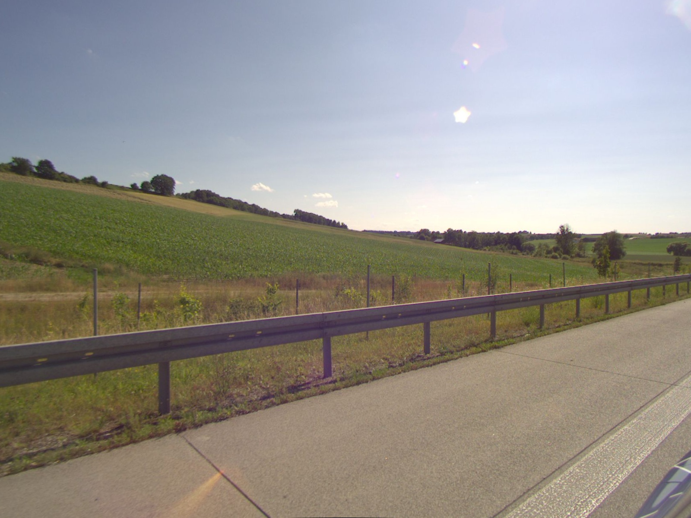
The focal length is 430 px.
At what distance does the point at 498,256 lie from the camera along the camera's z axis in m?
22.7

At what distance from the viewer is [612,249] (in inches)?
1300

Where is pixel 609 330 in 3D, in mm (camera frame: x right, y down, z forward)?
(5283, 1382, 8620)

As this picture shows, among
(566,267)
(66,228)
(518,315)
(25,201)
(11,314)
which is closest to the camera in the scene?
(518,315)

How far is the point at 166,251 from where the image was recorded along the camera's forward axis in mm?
40532

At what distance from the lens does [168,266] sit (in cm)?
3217

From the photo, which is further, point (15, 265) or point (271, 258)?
point (271, 258)

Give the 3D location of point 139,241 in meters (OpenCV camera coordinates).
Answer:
(-20.91, -1.77, 43.46)

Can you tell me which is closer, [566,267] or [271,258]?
[566,267]

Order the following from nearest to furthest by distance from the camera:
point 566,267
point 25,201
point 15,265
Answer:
point 566,267, point 15,265, point 25,201

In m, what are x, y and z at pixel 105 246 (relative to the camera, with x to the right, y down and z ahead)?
(-22.35, -1.16, 39.71)

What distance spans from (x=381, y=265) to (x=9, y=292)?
41982mm

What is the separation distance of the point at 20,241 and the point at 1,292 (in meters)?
17.3

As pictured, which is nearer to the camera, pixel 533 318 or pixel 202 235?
pixel 533 318

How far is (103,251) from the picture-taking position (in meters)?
35.7

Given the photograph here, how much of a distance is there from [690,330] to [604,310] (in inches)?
130

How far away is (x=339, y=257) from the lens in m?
59.3

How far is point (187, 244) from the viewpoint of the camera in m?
47.7

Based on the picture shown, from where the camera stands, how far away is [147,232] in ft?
172

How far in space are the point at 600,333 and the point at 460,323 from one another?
11.1 ft

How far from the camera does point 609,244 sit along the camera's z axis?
33.1 meters

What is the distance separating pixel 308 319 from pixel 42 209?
64.9 meters

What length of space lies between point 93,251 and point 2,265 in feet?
25.7
